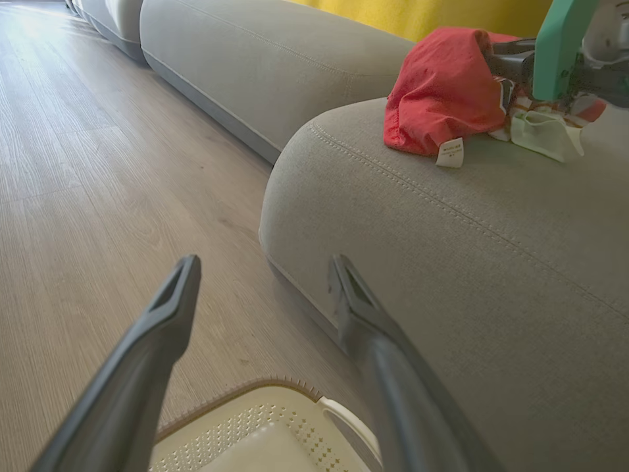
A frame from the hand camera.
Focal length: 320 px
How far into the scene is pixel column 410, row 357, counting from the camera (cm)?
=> 7.7 centimetres
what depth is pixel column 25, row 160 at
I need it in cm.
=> 74.7 centimetres
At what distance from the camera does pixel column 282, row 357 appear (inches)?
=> 21.0 inches
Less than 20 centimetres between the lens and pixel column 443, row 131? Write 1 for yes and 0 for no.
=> 0
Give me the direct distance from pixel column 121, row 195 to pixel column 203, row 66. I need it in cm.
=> 51.9 centimetres
